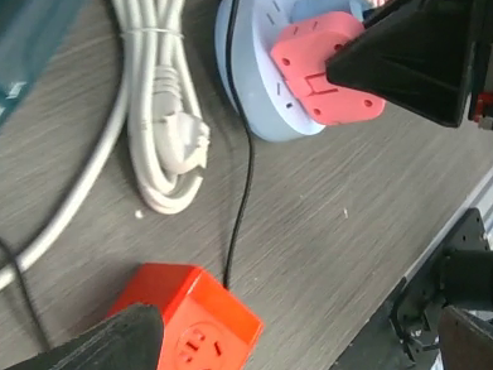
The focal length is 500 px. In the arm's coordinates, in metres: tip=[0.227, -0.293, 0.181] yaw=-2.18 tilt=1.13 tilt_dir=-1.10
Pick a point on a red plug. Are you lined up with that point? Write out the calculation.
Red plug: at (301, 51)
Spot straight below the gripper: (83, 300)
Offset right in the picture ~ 0.084 m
Offset up in the picture ~ 0.138 m
Picture right, in the arm's axes = (cos(yaw), sin(yaw)) = (cos(-2.18), sin(-2.18)) = (-0.572, -0.820)
Picture up, in the arm's axes = (-sin(yaw), cos(yaw)) = (0.820, -0.572)
Move = offset right * picture right + offset up * picture up = 0.084 * (-0.572, -0.820) + 0.138 * (0.820, -0.572) = (0.065, -0.148) m
New position = tip + move = (0.227, -0.293) + (0.065, -0.148) = (0.292, -0.441) m
Distance to move = sqrt(0.065**2 + (-0.148)**2) = 0.162 m
Lined up (within 0.02 m)? 0.162 >= 0.02, so no
